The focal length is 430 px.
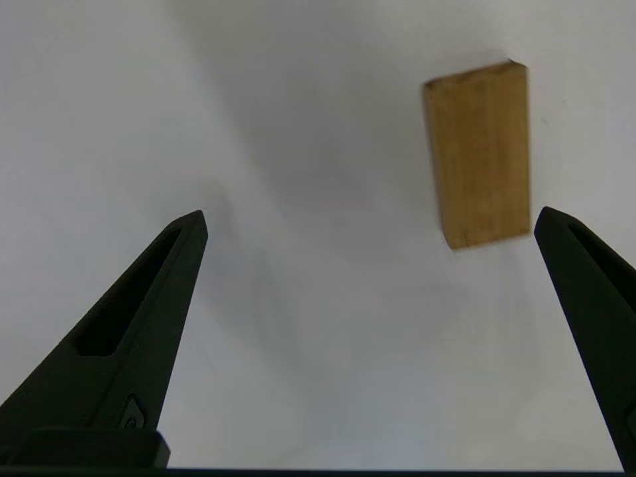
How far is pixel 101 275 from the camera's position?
0.735ft

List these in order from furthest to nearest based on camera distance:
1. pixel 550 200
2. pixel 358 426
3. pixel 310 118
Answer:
pixel 358 426, pixel 550 200, pixel 310 118

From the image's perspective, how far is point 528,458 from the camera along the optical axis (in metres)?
0.306

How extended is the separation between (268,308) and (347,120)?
0.110m

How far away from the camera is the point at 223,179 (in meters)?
0.201

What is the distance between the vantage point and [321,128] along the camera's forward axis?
192 millimetres

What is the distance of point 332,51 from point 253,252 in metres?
0.103

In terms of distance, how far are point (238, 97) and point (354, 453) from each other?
0.247 metres

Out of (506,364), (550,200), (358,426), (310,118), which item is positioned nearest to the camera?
(310,118)

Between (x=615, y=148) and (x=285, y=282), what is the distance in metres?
0.176

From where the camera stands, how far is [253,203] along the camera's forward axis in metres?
0.208

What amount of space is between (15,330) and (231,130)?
168mm

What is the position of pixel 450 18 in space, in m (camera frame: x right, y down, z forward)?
(0.054, -0.089, 0.172)

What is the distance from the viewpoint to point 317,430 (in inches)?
11.25

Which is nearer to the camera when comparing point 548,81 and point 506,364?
point 548,81

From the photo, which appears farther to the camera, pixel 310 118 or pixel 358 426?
pixel 358 426

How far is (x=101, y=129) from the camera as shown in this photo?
0.188 metres

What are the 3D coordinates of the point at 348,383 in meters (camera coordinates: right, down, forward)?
(0.019, 0.090, 0.266)

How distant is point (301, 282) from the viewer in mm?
230

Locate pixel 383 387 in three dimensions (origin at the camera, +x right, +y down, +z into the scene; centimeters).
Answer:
(4.1, 9.4, 26.8)

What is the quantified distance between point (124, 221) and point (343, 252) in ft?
0.357

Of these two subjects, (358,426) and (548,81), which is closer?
(548,81)

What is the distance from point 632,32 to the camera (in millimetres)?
176
